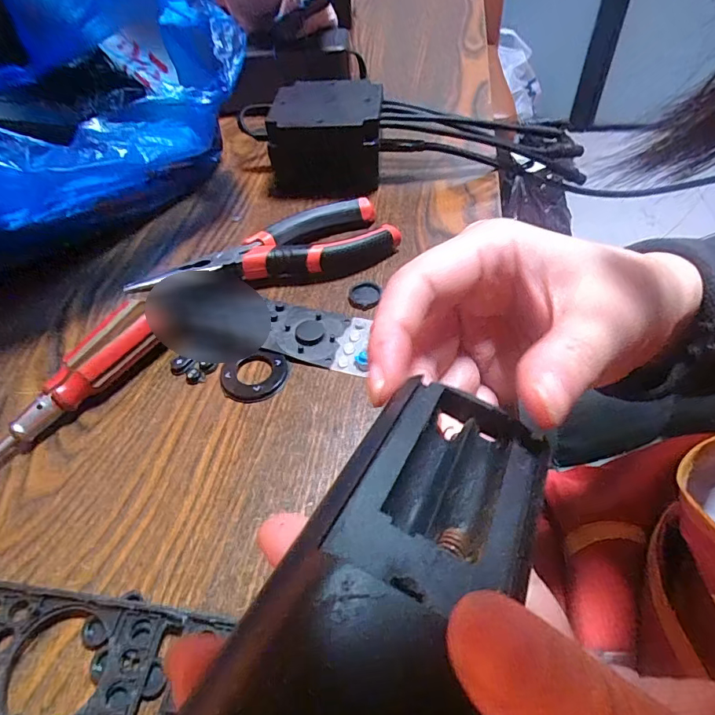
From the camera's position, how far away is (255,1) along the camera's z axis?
39.1 cm

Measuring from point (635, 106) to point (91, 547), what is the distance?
205.8cm

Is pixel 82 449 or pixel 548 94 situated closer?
pixel 82 449

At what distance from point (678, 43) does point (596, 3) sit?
479mm

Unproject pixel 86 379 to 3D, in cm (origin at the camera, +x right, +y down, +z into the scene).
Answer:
(-12.9, 1.1, 22.4)

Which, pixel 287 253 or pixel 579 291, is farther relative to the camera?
pixel 287 253

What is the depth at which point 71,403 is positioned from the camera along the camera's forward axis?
0.728 feet

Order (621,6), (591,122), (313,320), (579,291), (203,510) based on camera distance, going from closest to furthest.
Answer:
(579,291) → (203,510) → (313,320) → (621,6) → (591,122)

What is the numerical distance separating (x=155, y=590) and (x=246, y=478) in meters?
0.053

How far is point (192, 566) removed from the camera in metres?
0.182

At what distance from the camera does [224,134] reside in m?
0.410

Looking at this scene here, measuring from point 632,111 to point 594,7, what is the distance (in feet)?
1.399

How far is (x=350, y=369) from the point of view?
0.239 m

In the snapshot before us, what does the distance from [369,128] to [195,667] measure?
0.311m

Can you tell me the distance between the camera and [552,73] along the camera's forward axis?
4.824ft

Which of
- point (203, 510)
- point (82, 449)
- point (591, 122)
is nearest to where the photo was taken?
point (203, 510)

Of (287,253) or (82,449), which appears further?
(287,253)

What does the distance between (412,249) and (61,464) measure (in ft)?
0.726

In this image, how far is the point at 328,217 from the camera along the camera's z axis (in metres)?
0.302

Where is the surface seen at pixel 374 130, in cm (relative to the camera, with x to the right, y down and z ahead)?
(1.1, -15.1, 31.3)

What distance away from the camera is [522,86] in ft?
4.476

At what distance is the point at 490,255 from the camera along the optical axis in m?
0.145

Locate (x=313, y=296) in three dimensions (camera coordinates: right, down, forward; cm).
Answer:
(-2.5, -3.5, 27.4)
